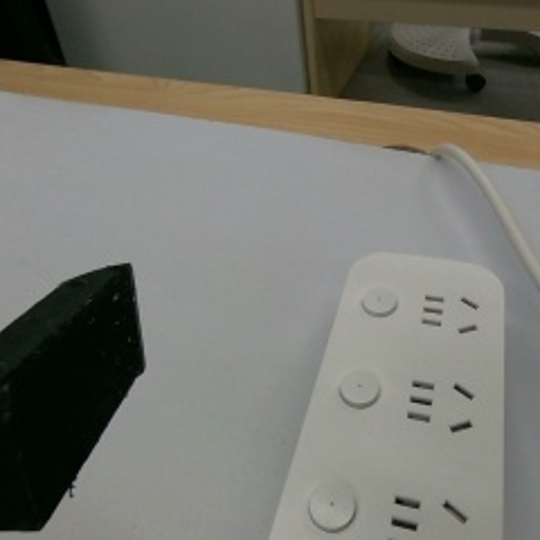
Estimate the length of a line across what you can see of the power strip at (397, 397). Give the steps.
True size ≈ 6.7 cm
Edges: (313, 397), (502, 397)
Size in pixels = 502 − 313 = 189 px
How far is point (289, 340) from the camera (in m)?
0.23
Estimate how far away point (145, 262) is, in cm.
27.9
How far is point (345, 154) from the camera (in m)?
0.35
